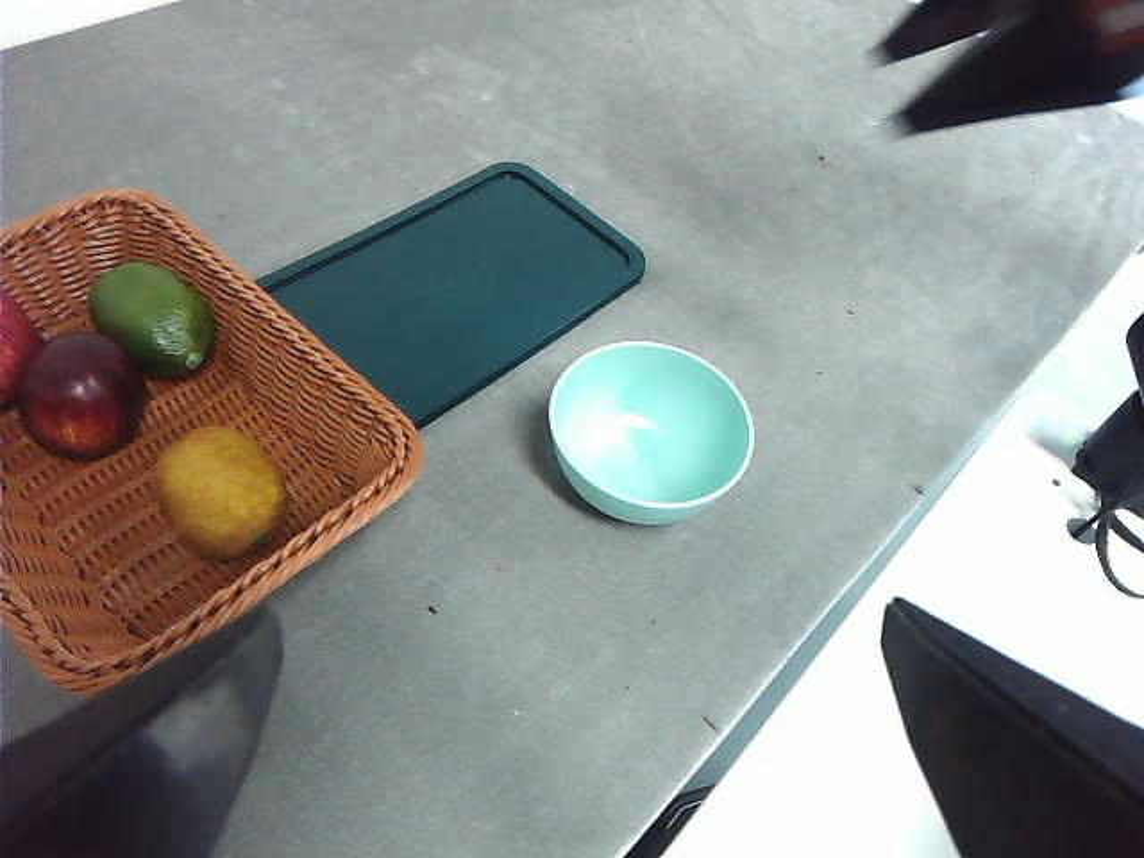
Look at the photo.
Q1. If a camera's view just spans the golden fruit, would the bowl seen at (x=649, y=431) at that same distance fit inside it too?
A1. no

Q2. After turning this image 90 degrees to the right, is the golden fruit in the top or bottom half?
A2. top

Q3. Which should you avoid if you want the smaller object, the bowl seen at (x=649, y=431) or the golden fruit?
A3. the bowl

